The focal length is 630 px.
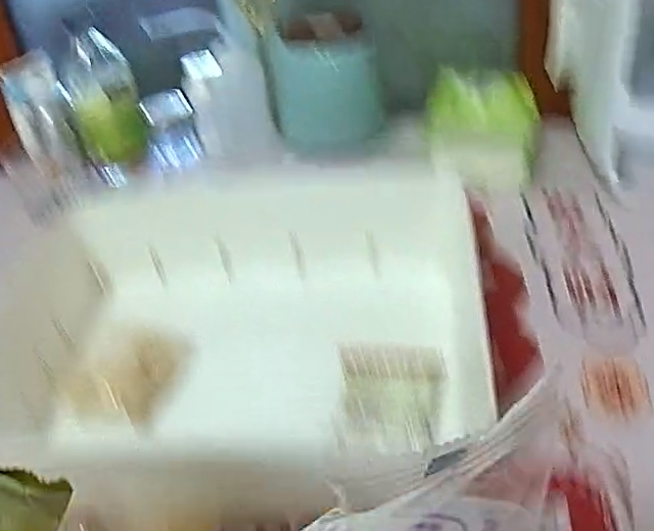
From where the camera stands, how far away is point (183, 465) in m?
0.291

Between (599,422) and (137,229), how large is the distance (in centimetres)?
37.7

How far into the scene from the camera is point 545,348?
1.372ft

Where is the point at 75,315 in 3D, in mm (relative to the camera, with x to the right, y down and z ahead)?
(-204, 31, 480)

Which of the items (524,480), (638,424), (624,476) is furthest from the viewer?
(638,424)

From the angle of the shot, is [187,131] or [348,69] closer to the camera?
[348,69]

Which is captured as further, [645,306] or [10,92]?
[10,92]

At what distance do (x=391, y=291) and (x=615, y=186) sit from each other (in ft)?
0.866

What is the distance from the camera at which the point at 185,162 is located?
0.697m

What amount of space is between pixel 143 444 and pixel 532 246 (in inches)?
14.22

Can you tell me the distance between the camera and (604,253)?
499mm

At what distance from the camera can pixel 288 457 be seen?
27.8 centimetres

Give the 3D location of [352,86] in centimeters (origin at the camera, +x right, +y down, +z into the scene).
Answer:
(2.4, -18.6, 62.4)

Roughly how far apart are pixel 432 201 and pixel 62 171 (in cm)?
44.3

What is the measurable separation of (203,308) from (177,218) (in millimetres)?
77

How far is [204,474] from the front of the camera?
11.62 inches

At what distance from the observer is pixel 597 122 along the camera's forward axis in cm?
55.9

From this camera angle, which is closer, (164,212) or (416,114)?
(164,212)

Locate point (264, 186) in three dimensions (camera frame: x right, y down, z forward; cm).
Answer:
(-4.6, -6.1, 46.8)

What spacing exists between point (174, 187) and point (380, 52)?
360mm

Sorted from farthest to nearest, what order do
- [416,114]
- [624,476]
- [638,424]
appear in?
1. [416,114]
2. [638,424]
3. [624,476]

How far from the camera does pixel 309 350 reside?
435 mm

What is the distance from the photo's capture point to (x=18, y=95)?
0.703 m
